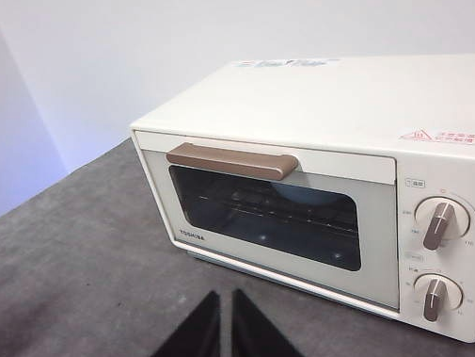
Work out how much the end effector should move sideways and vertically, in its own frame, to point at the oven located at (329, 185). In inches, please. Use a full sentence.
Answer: It's 3.4 in right and 1.7 in down in the gripper's frame.
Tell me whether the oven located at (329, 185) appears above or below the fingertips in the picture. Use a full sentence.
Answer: In the picture, the oven located at (329, 185) is above the fingertips.
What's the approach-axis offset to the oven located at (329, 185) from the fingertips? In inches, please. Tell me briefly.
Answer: Estimated 9.0 in.
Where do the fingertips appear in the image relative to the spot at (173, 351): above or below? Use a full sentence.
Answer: The fingertips appear above the spot at (173, 351) in the image.
